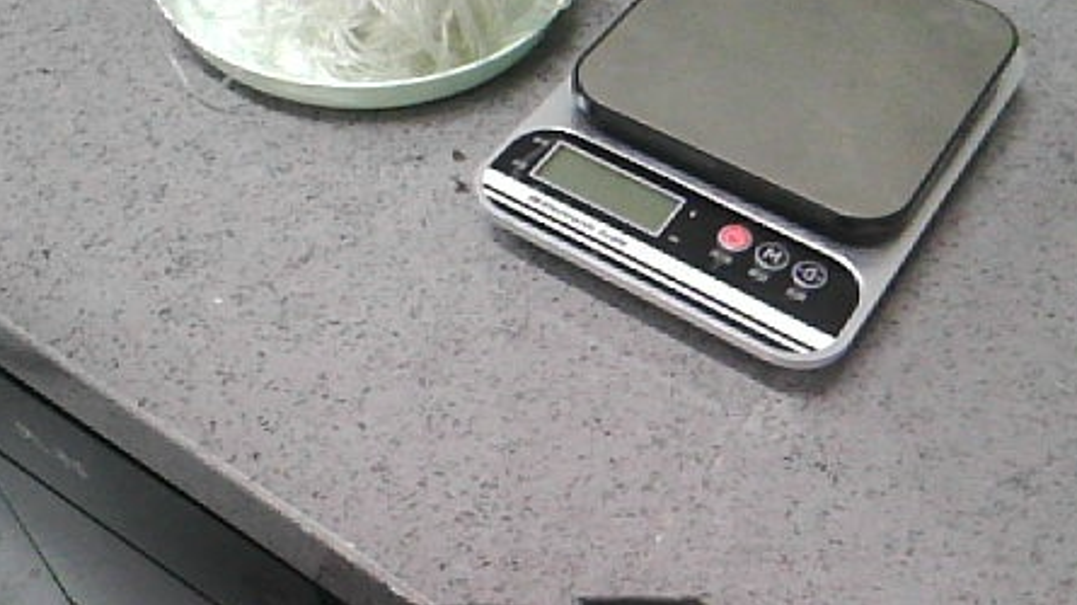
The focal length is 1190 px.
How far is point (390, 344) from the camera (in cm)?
41.2
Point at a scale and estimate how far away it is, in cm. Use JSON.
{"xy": [751, 153], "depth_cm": 42.4}
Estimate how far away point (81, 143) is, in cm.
46.5
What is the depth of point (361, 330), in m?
0.416
